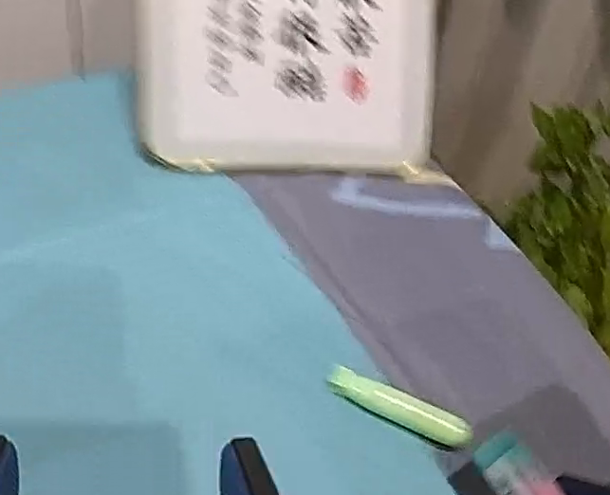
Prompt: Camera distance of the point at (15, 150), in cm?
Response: Estimated at 34.6 cm.

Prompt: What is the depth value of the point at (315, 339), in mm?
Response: Roughly 281 mm.

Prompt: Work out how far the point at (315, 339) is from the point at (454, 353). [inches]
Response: Estimated: 3.0 in.

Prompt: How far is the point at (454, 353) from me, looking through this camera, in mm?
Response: It's roughly 295 mm from the lens.

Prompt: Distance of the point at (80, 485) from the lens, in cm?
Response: It's roughly 19.9 cm from the lens.

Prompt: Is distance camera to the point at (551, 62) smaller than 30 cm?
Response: no

